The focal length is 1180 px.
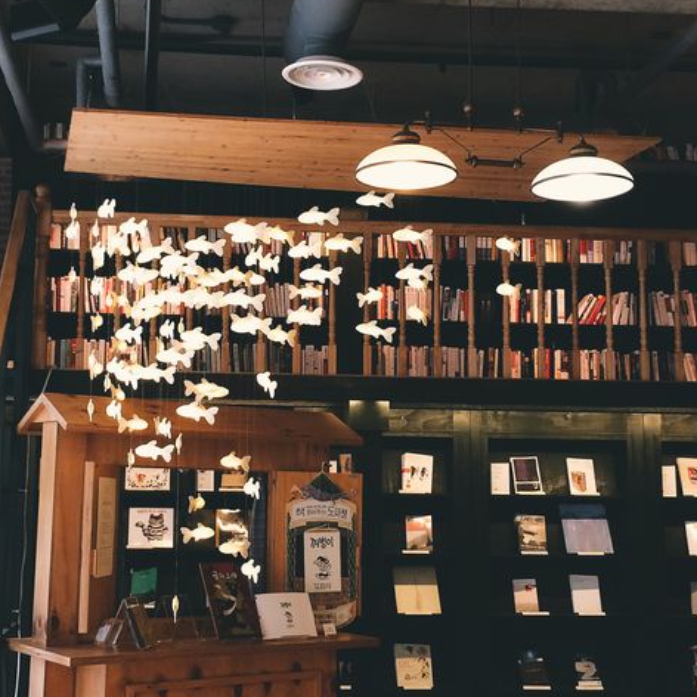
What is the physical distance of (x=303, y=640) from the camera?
5765 mm

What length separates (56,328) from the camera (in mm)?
7478

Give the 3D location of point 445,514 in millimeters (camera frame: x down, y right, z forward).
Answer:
(1123, 651, 8041)

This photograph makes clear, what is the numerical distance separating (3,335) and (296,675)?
7.18ft

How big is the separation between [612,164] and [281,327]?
9.87ft

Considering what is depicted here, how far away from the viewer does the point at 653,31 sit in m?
7.63

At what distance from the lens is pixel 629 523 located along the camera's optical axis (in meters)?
7.93

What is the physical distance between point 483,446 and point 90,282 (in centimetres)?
277

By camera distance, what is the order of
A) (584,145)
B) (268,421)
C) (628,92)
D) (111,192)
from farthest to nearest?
1. (111,192)
2. (628,92)
3. (268,421)
4. (584,145)

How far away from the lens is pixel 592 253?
7917mm

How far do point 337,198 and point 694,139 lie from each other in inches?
120

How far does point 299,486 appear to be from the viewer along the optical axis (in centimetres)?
609

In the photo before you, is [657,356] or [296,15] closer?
[296,15]

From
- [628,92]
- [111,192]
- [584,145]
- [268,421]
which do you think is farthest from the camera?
[111,192]

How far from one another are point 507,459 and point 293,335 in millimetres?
1921

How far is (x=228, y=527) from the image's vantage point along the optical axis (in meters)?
5.88

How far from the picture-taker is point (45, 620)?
5.30 m

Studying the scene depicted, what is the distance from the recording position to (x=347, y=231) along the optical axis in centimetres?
739

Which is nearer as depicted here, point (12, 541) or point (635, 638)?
point (12, 541)

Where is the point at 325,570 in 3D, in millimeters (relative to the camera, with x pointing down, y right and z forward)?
(1144, -120, 6085)

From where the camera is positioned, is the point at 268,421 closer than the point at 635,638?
Yes

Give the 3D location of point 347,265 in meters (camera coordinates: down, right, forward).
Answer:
(-0.54, -0.01, 7.68)

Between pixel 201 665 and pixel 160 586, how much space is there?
7.32 feet
